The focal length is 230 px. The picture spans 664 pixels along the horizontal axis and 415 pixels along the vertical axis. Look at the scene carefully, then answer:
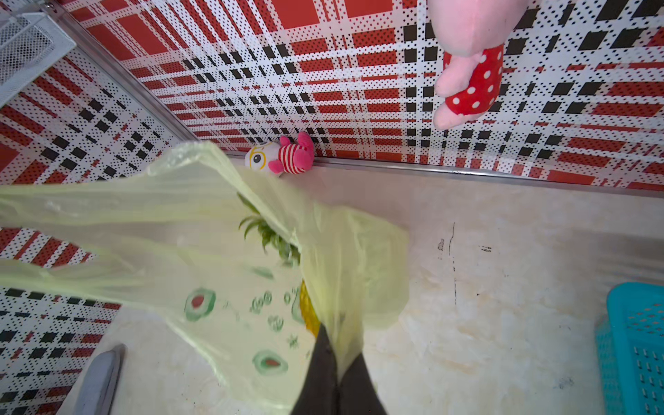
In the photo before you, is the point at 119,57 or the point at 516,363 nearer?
the point at 516,363

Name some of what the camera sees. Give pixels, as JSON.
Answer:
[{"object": "bag", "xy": [161, 223]}]

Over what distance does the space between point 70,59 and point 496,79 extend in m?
0.834

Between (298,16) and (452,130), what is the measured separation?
13.85 inches

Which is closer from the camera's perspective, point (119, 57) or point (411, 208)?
point (411, 208)

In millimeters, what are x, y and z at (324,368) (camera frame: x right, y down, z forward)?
(-3, 45, 68)

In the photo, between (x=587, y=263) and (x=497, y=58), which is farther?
(x=587, y=263)

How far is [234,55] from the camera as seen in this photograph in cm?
46.9

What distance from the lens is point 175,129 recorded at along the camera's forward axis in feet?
2.371

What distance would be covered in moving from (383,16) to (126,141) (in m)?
0.710

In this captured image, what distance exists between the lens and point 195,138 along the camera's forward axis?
78.1 centimetres

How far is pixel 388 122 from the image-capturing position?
51.8 centimetres

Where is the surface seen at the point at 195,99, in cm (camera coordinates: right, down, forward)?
(-37.5, -26.3, 62.4)

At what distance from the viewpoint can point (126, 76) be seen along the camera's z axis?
592mm

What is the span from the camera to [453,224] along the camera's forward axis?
1.537ft

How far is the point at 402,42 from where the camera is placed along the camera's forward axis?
0.362 meters

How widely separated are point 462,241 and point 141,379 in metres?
0.719

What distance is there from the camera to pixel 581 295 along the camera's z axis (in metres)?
0.364
